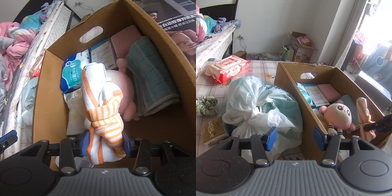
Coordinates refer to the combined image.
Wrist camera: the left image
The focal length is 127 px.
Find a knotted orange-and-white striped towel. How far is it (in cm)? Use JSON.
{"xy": [103, 118], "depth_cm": 12.3}
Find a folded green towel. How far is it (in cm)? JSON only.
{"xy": [150, 81], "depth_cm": 20.2}
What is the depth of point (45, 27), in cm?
90.5
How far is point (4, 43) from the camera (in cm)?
79.2
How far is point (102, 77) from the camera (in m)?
0.131
